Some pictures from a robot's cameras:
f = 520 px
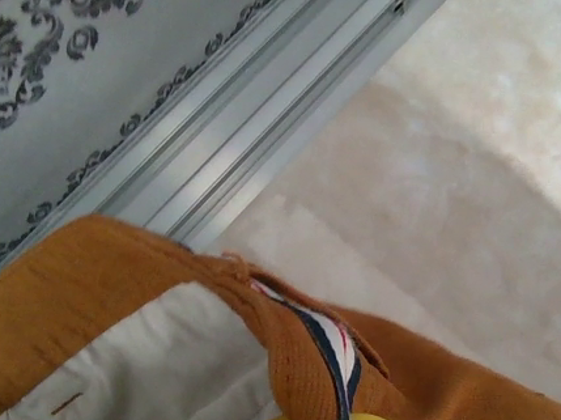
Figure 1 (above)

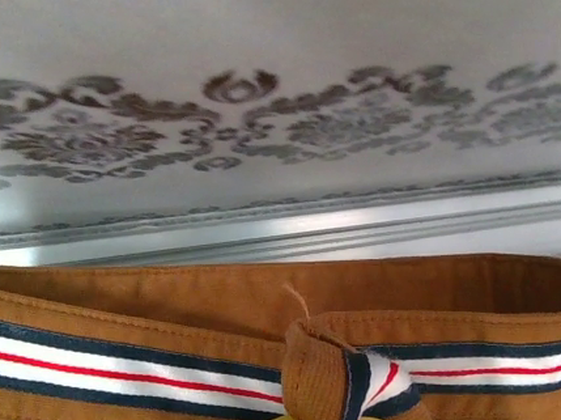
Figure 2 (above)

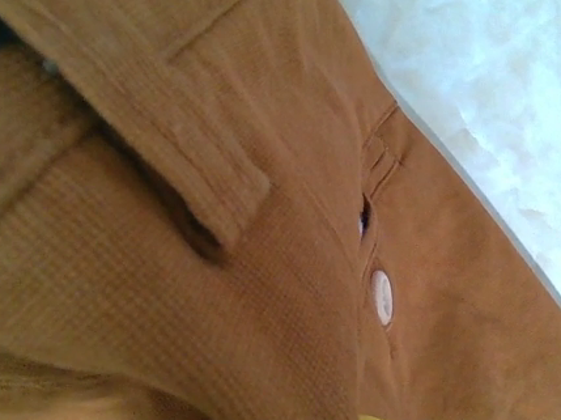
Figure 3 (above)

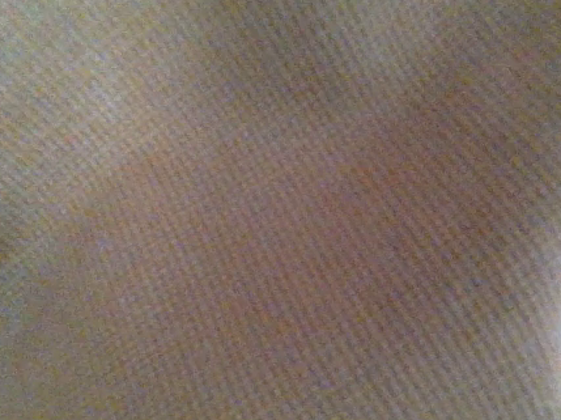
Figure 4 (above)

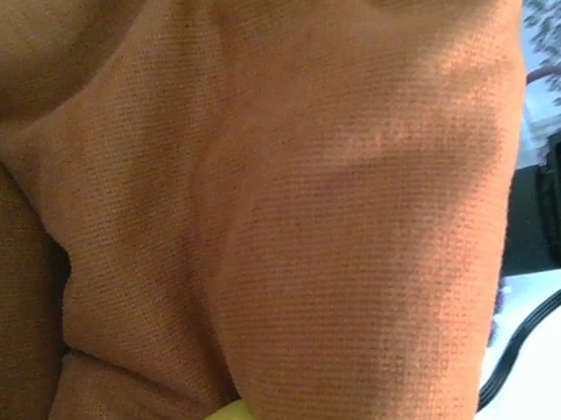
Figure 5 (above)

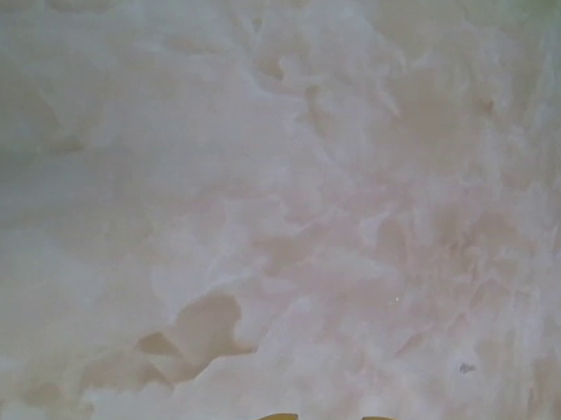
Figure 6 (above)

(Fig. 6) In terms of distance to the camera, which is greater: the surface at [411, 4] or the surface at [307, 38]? the surface at [411, 4]
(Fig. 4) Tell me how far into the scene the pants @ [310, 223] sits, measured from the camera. 0.072m
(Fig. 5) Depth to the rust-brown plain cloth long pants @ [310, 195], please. 0.065m
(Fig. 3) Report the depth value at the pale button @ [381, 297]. 0.199m
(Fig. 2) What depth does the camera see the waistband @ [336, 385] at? 0.078m
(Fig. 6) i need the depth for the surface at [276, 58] 0.217m
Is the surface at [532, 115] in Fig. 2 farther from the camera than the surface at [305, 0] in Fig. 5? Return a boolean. true
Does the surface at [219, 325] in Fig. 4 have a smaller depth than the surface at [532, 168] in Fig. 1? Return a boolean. true
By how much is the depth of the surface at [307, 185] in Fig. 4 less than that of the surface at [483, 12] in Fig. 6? 0.231m
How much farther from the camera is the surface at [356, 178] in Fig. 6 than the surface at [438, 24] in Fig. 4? 0.162m
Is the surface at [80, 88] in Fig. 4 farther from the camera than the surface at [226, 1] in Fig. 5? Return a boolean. false
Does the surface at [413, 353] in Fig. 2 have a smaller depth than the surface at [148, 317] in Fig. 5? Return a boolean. false
